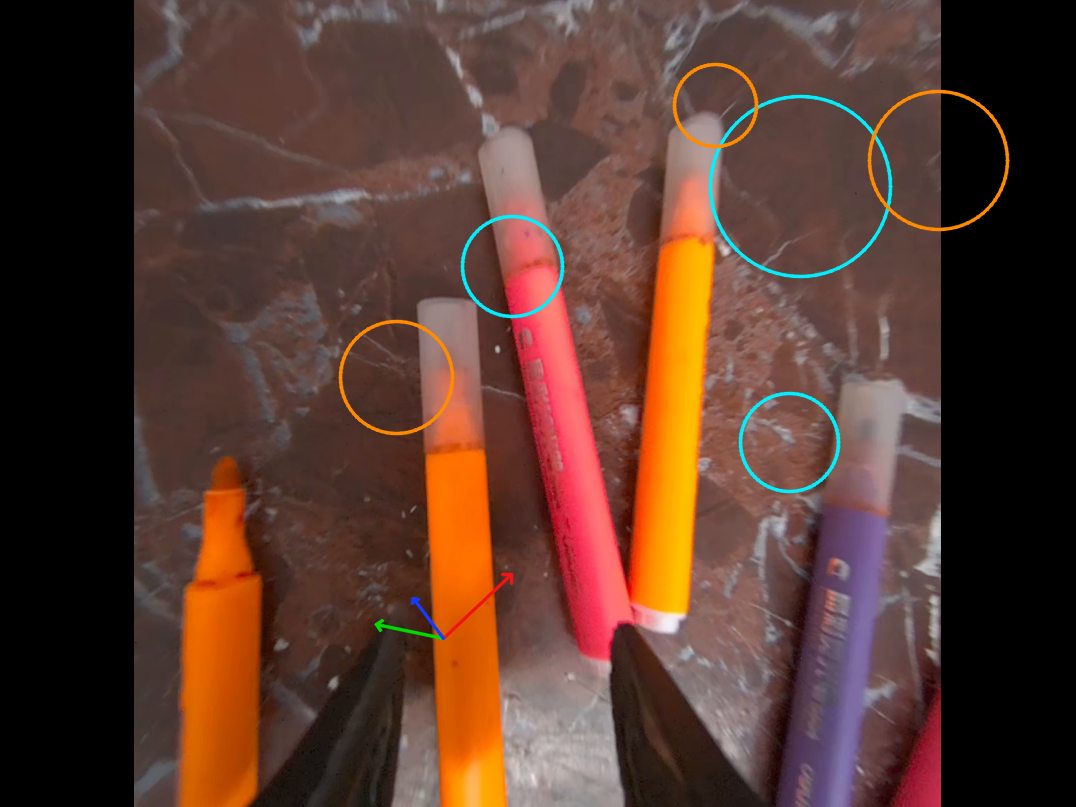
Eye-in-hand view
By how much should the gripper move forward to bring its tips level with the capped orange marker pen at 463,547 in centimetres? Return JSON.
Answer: {"estimate_cm": 2.3}
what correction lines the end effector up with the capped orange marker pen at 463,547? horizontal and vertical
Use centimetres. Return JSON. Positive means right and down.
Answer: {"right_cm": -1.0, "down_cm": -0.5}
